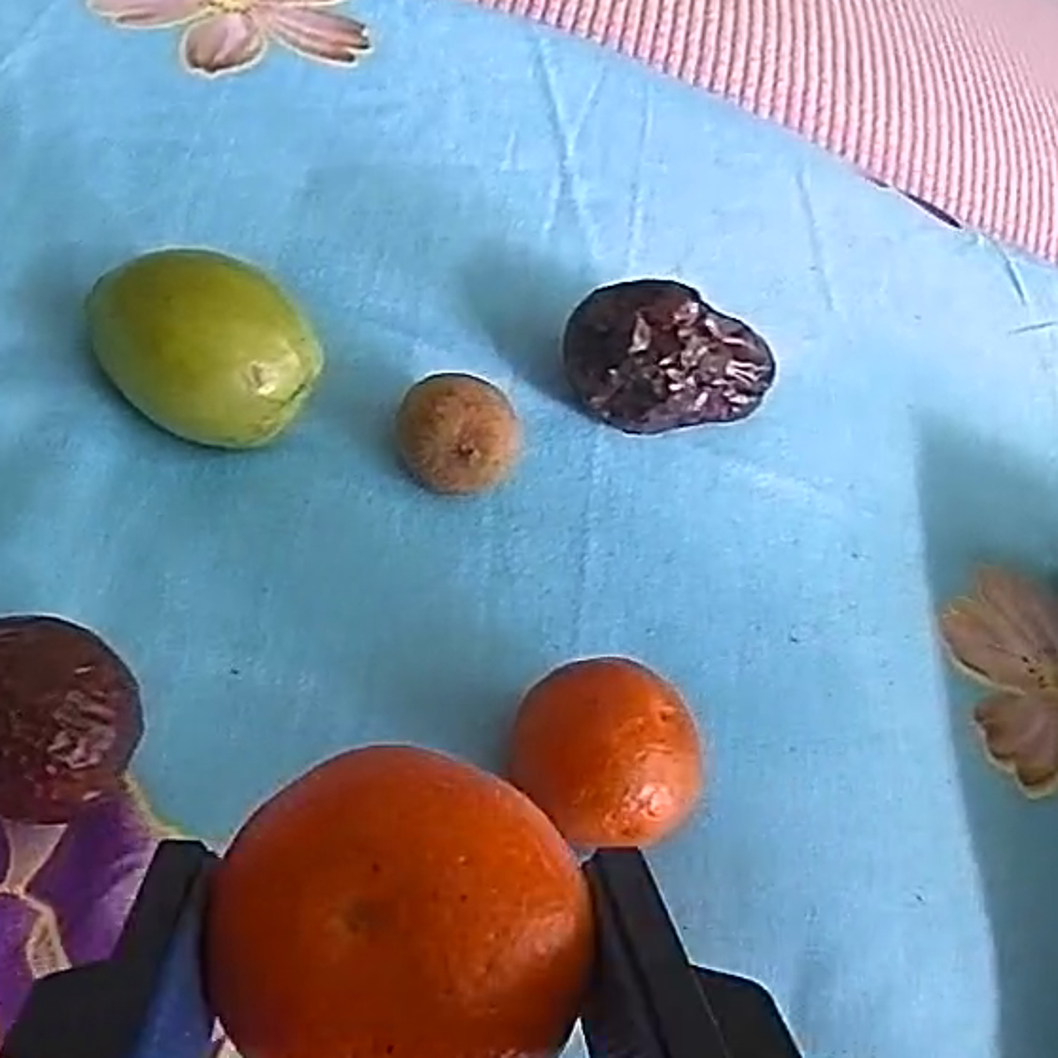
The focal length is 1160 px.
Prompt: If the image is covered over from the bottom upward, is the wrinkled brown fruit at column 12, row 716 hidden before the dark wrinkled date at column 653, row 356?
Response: yes

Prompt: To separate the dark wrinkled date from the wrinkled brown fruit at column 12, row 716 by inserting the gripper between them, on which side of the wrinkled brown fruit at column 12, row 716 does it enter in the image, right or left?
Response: right

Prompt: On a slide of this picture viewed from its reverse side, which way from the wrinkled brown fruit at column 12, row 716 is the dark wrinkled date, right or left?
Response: left

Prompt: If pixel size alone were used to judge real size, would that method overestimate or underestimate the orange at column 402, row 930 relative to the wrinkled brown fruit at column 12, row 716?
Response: overestimate

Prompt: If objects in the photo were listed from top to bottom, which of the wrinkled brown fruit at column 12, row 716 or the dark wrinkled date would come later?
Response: the wrinkled brown fruit

